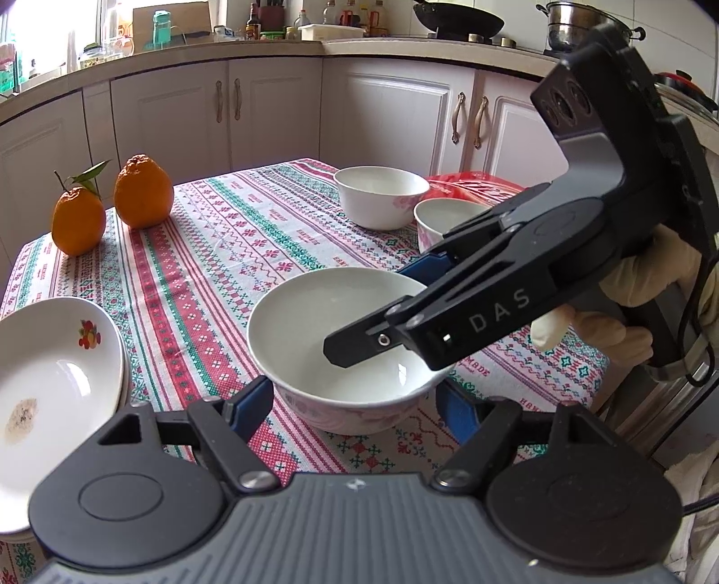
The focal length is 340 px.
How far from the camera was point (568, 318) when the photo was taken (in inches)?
5.56

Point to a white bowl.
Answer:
[333,322]

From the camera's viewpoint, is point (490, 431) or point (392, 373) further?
point (392, 373)

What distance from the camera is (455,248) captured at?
196 millimetres

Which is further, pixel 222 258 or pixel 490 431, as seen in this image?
pixel 222 258

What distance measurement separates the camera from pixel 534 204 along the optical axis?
14.0 centimetres

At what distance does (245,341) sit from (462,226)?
0.553 ft

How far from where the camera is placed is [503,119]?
26.35 inches

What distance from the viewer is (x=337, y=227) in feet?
1.242

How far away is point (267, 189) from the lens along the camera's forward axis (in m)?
0.460

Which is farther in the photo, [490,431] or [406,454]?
[406,454]

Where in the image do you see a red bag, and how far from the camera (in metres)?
[476, 186], 0.577 metres

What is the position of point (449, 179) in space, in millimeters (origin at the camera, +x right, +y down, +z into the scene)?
(177, -232, 590)

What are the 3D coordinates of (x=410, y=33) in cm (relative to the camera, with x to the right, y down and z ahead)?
(24.7, -120.7, 113.4)

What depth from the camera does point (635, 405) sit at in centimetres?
54.7

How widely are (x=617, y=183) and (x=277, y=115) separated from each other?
3.847ft

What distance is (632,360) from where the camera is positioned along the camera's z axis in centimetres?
13.0

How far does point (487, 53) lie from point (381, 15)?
38.68 inches

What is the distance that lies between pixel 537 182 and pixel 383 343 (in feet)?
2.460
